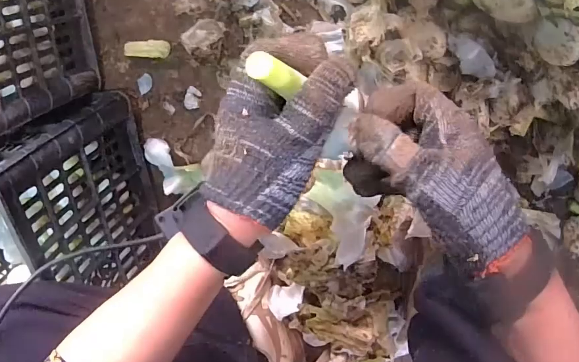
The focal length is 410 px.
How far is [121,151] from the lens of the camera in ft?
1.621

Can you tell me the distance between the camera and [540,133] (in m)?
0.362

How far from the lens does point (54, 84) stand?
1.353 ft

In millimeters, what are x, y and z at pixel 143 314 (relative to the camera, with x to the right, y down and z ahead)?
(-87, 80, 223)

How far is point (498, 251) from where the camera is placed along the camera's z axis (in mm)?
207

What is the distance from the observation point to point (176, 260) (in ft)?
0.776

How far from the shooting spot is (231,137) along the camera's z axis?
0.236 meters

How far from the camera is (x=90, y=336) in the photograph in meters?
0.221

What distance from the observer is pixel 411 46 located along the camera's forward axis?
0.329m

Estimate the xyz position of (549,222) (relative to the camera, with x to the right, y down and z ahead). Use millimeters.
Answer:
(302, 32, 393)

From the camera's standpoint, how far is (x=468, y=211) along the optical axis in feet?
0.681

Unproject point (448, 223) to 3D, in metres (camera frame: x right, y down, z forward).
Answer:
(0.089, 0.020, 0.212)
